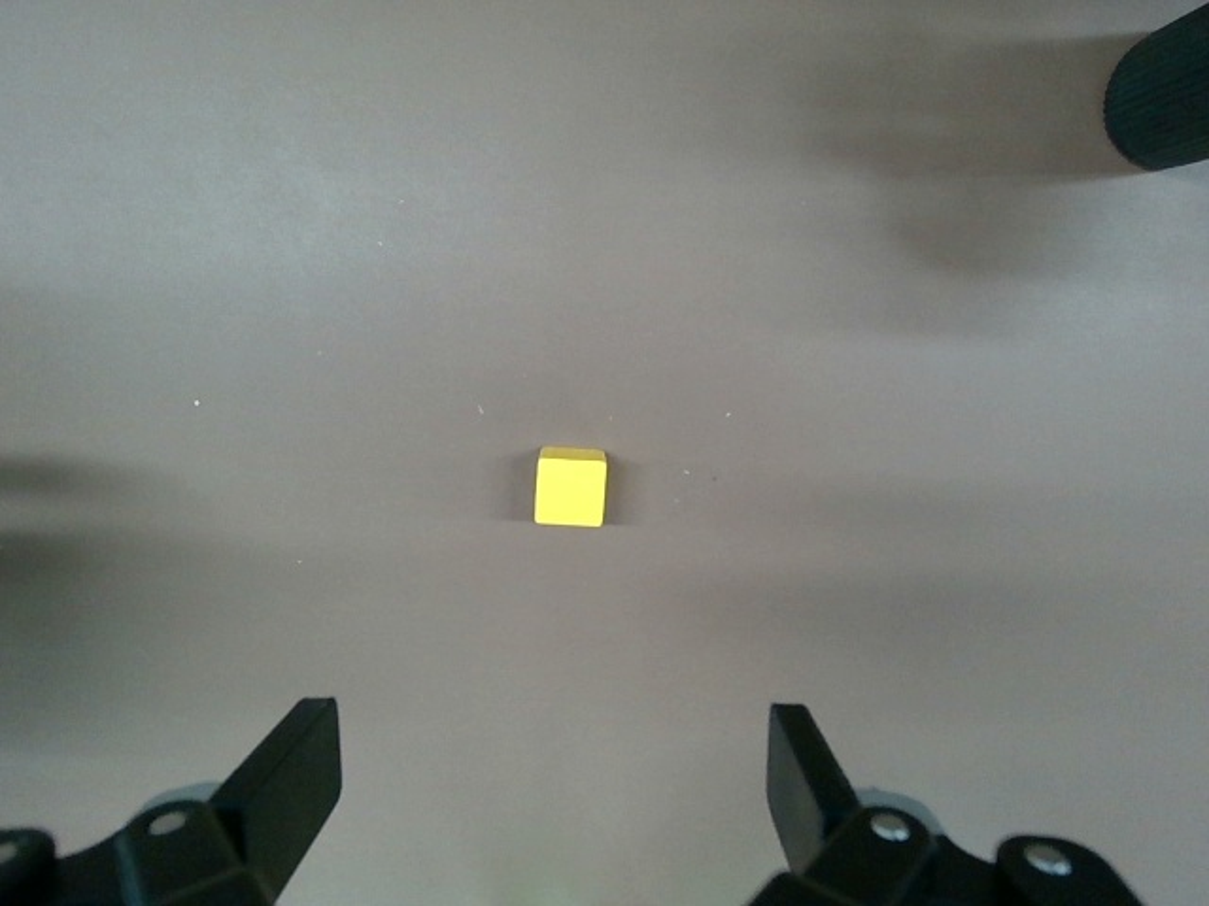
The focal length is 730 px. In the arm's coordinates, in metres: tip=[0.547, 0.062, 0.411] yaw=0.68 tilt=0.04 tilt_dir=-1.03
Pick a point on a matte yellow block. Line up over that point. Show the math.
Matte yellow block: pixel (571, 489)
Spot straight below the gripper: (592, 452)
Error right in the picture ≈ -0.015 m
Error up in the picture ≈ -0.024 m
Picture right, in the arm's axes = (cos(yaw), sin(yaw)) = (cos(0.68), sin(0.68)) = (0.778, 0.629)
Picture up, in the arm's axes = (-sin(yaw), cos(yaw)) = (-0.629, 0.778)
Move = error right * picture right + error up * picture up = -0.015 * (0.778, 0.629) + (-0.024) * (-0.629, 0.778) = (0.003, -0.028) m
Target = tip + move = (0.547, 0.062) + (0.003, -0.028) = (0.550, 0.034) m
Distance to move = sqrt(0.003^2 + (-0.028)^2) = 0.028 m
Already lined up (within 0.02 m)? 0.028 >= 0.02, so no
